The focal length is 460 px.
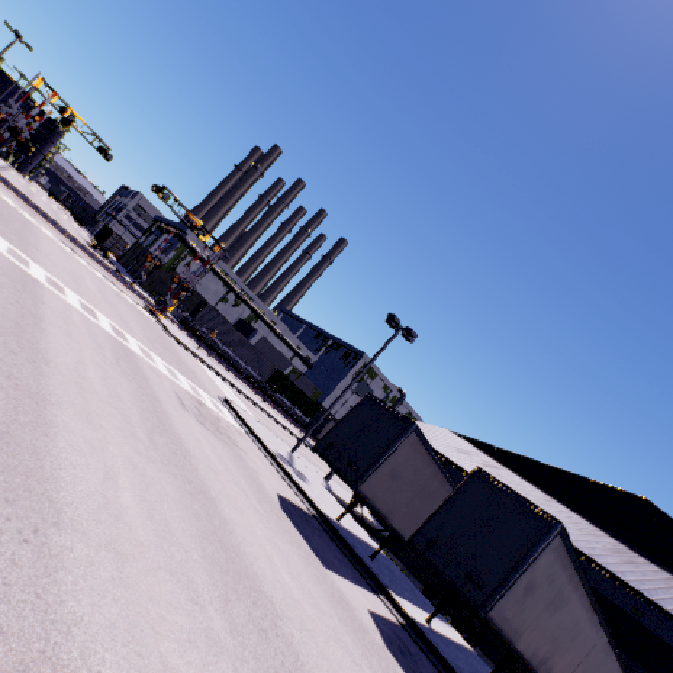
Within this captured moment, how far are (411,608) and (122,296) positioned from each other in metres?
29.0

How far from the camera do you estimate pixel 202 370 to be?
103 ft

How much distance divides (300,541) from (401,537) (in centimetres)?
554

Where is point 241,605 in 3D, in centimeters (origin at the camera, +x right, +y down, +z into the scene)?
(-133, 377, 610)

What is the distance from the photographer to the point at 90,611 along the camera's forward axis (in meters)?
3.85

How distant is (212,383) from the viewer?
2900 cm

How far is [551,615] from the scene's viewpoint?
12068 mm

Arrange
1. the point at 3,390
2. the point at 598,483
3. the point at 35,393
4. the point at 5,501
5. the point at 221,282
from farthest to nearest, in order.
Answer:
the point at 221,282, the point at 598,483, the point at 35,393, the point at 3,390, the point at 5,501

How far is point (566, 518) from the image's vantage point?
2221cm

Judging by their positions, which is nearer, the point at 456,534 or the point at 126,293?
the point at 456,534

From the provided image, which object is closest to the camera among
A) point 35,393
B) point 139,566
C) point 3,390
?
point 139,566

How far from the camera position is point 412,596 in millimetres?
15584

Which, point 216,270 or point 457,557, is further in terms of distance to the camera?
point 216,270

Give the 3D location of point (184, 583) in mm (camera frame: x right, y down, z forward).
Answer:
(-1905, 3108, 5473)

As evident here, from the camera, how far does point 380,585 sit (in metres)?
13.5

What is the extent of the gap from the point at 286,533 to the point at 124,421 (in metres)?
4.94

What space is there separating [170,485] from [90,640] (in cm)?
458

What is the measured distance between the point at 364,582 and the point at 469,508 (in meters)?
4.04

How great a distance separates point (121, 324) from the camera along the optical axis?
20.8 meters

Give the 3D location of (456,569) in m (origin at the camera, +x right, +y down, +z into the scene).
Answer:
(2.89, 5.68, 10.96)

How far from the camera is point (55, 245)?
28.5 m

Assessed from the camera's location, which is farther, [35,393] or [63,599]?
[35,393]

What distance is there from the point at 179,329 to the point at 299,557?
38714mm
